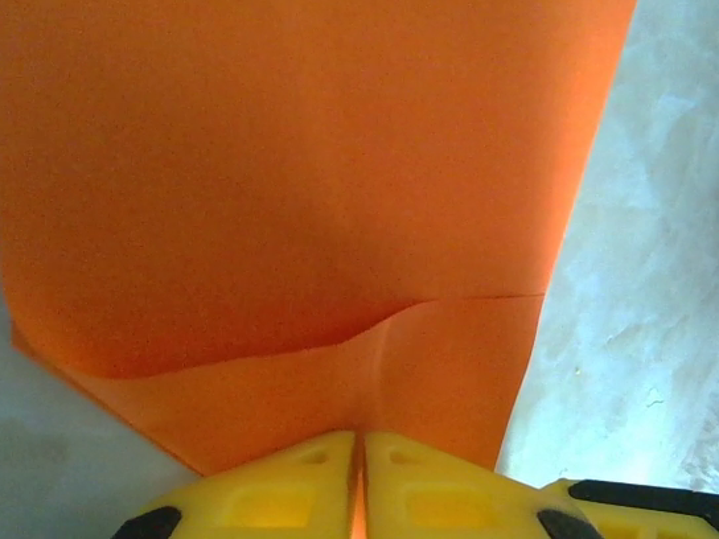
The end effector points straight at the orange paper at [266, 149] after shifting 1.2 cm left and 5.6 cm up.
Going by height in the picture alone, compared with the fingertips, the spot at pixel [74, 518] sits lower.
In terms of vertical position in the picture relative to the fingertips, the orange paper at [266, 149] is further up.
